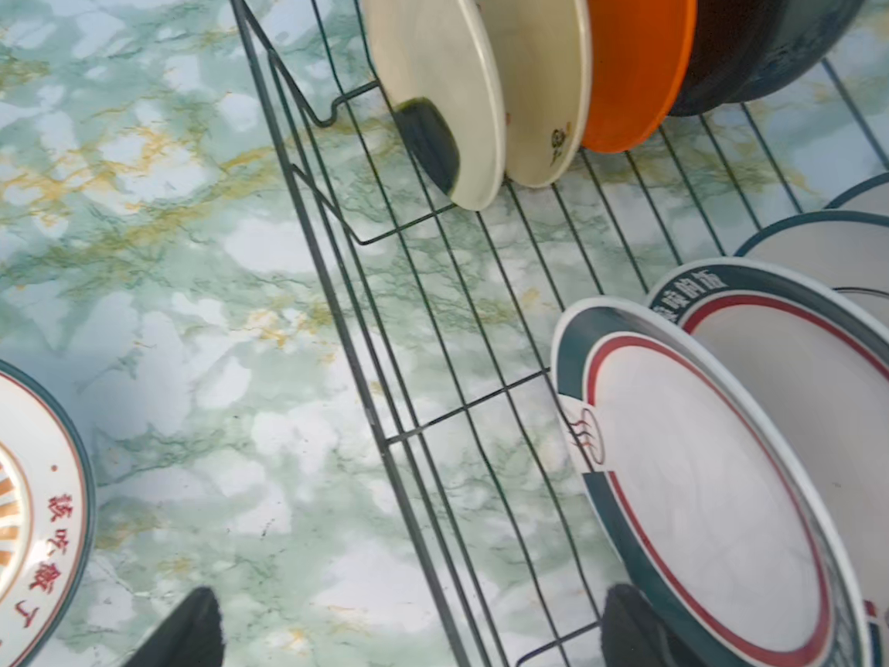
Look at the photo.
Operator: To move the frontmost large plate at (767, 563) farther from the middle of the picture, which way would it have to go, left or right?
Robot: Right.
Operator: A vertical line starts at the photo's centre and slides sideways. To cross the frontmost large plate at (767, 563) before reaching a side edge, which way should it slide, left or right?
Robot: Right.
